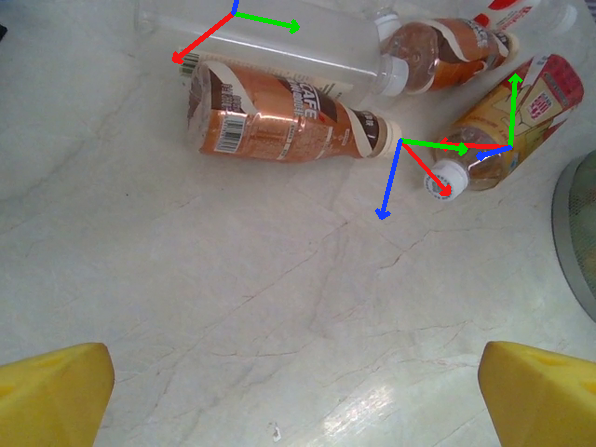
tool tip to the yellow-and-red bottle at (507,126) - 284 mm
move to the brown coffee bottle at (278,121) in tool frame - Left: 9 mm, up: 30 mm and forward: 165 mm
